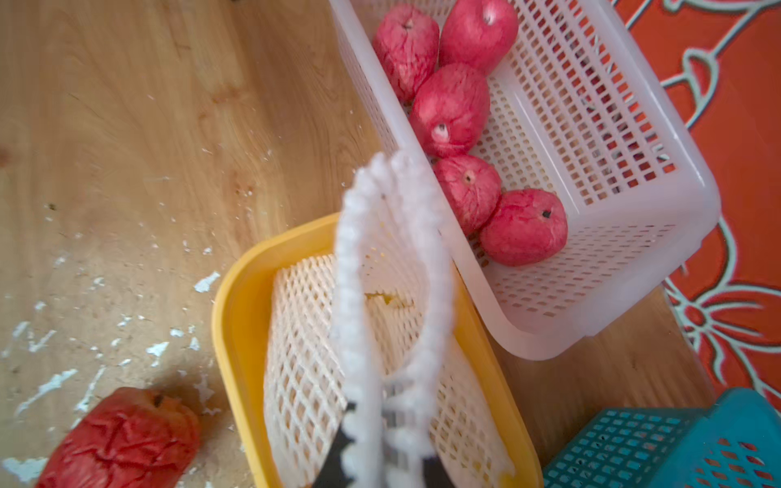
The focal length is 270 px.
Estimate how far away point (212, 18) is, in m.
0.28
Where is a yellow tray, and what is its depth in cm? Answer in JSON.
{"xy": [229, 319], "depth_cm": 17.0}
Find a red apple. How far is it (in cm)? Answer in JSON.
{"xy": [481, 24], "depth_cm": 26.7}
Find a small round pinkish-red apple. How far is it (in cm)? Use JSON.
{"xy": [524, 231], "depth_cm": 23.1}
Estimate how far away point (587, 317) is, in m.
0.18
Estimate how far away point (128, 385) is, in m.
0.20
